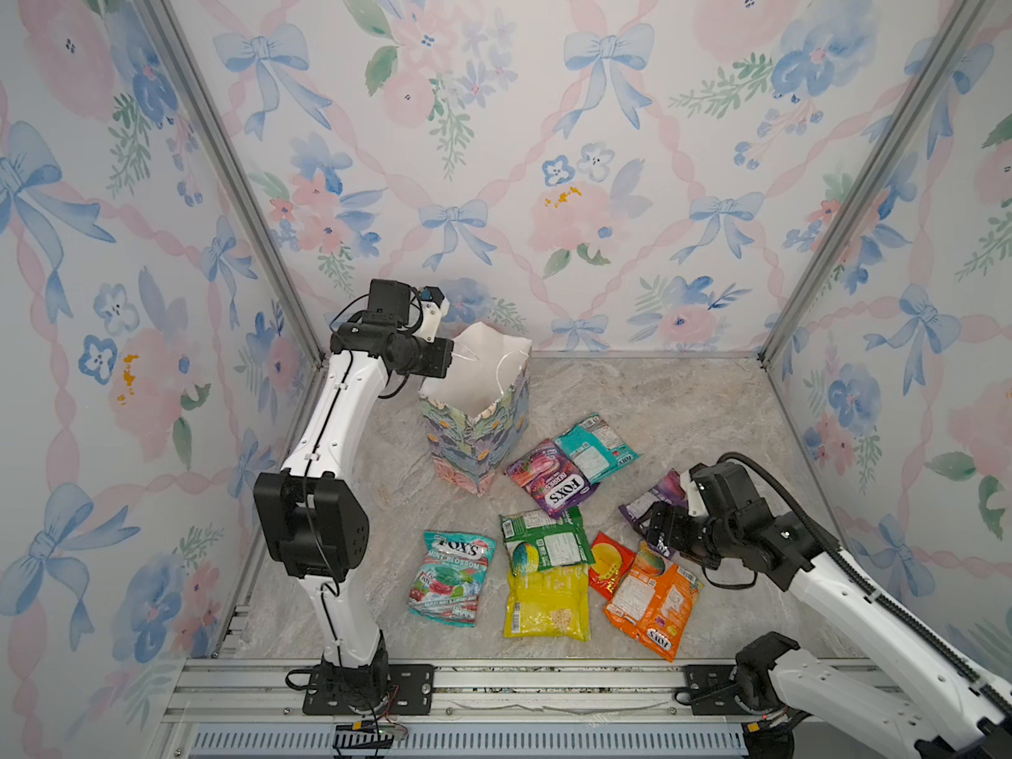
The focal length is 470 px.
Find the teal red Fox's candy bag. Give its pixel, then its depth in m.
(453, 572), 0.845 m
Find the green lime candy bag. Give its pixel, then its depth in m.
(536, 541), 0.878 m
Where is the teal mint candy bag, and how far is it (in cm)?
(595, 446), 102.5 cm
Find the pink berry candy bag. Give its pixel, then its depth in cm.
(546, 474), 97.6 cm
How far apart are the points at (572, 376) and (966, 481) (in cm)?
74.6
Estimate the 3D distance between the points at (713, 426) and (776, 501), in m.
0.208
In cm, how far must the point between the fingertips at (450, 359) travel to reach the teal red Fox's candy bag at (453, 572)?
38.6
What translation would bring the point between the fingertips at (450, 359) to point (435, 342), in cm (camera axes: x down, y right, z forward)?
-1.8, -1.0, -10.3
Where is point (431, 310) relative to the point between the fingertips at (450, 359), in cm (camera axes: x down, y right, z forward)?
-7.4, -1.9, -9.2
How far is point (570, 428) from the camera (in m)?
1.076
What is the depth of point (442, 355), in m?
0.769
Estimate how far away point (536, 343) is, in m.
1.253
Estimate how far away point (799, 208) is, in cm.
96.4
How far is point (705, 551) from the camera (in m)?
0.667
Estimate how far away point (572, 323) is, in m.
1.202
